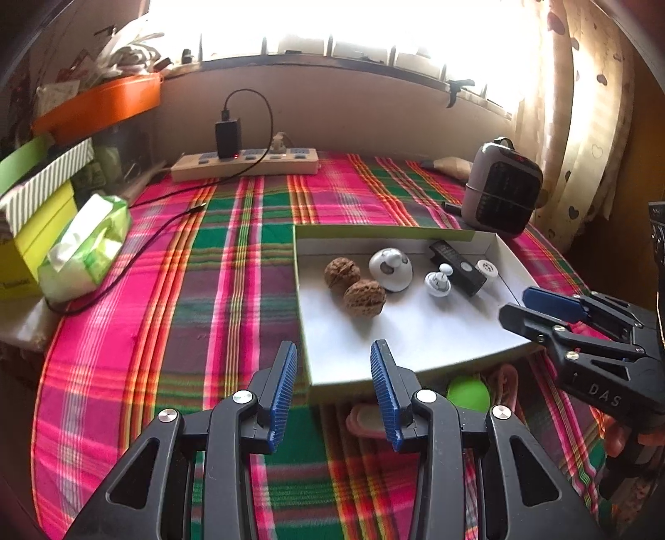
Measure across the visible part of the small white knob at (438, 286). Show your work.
Real size: about 2.5 cm
Edge pixels: (433, 271), (442, 297)
Apparent size = sqrt((442 - 433)^2 + (297 - 271)^2) = 28 px
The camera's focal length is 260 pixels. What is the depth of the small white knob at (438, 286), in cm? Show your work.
Depth = focal length * real size / apparent size = 260 * 2.5 / 28 = 23.2 cm
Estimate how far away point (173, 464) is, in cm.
4.6
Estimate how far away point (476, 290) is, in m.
0.214
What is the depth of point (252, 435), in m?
0.065
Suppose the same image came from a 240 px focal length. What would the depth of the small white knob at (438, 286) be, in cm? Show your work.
Depth = focal length * real size / apparent size = 240 * 2.5 / 28 = 21.4 cm
